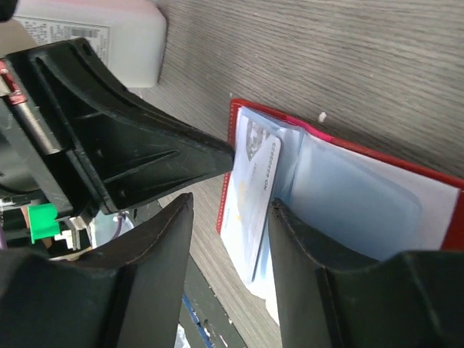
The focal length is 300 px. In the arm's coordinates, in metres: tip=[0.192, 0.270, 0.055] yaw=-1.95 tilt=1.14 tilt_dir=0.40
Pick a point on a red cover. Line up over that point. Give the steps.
Red cover: pixel (462, 233)
Going straight down, the gripper lands at: (255, 197)
Gap right in the image ≈ 0.088 m
Gap up in the image ≈ 0.008 m (as if seen from straight overhead; perspective puts the point's pixel below the landing spot)
Image right, in the arm's axes = (cos(yaw), sin(yaw)) = (cos(-1.95), sin(-1.95)) = (-0.370, -0.929)
Image up, in the arm's axes = (-sin(yaw), cos(yaw)) = (0.929, -0.370)
Move = gap right · image right + gap up · image up = 0.088 · (-0.370, -0.929) + 0.008 · (0.929, -0.370) = (-0.025, -0.085) m
New position = tip + move = (0.192, 0.270) + (-0.025, -0.085) = (0.167, 0.185) m
Length of the move = √((-0.025)² + (-0.085)²) = 0.089 m
Lined up before moving (within 0.02 m)? 0.089 ≥ 0.02, so no
